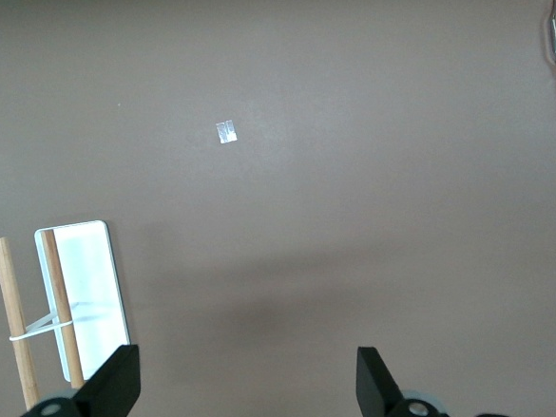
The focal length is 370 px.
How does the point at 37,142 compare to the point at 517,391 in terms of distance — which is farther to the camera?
the point at 517,391

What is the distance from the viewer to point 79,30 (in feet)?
1.75

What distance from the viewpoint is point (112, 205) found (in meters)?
0.55

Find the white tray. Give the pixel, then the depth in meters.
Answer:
[85,297], 0.553 meters

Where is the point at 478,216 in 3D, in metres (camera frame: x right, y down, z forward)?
(0.307, 0.012, 0.565)

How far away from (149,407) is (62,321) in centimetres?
22.2

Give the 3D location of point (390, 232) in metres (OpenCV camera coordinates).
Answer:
(0.171, 0.036, 0.563)

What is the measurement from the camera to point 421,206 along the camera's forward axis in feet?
1.84

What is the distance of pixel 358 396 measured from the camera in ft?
0.47

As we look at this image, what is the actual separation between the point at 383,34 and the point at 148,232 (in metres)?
0.46

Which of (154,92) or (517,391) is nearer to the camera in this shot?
(154,92)

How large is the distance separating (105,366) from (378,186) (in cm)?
48.9

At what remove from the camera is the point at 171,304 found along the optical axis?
0.56 metres

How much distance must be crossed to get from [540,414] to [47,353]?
0.79 m

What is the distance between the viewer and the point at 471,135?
558 mm

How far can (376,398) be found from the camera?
0.12 metres

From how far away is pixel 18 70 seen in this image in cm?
53.4

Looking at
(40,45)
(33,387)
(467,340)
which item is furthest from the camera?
(467,340)
